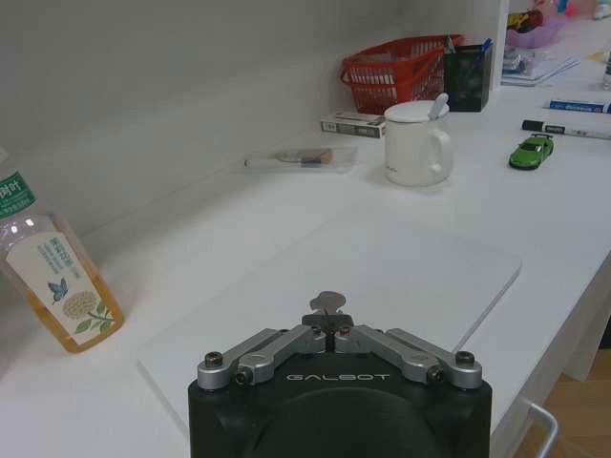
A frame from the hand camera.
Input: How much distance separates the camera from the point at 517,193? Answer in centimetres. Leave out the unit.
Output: 46.6
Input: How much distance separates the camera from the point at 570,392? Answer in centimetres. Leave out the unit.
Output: 98.9
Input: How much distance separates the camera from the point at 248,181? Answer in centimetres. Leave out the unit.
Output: 63.4
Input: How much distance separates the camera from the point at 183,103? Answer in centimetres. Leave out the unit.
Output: 61.7
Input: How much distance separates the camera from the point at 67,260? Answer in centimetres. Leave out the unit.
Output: 32.7
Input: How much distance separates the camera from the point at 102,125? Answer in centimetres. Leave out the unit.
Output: 54.6
